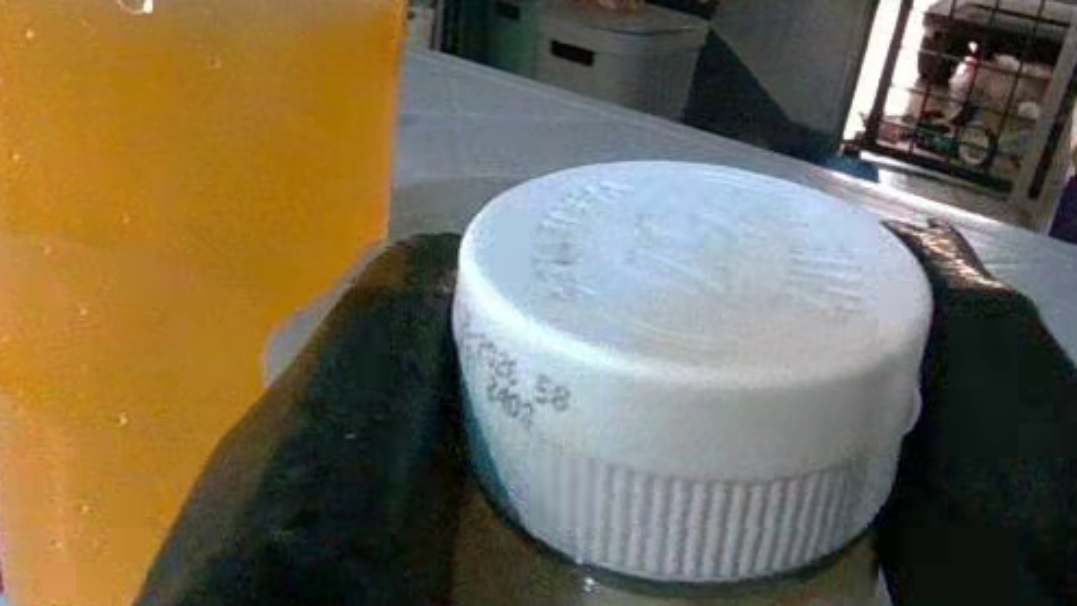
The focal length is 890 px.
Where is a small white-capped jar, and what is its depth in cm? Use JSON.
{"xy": [690, 343], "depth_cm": 5.9}
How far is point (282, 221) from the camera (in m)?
0.11
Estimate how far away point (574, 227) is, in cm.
7.3
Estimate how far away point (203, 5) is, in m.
0.10
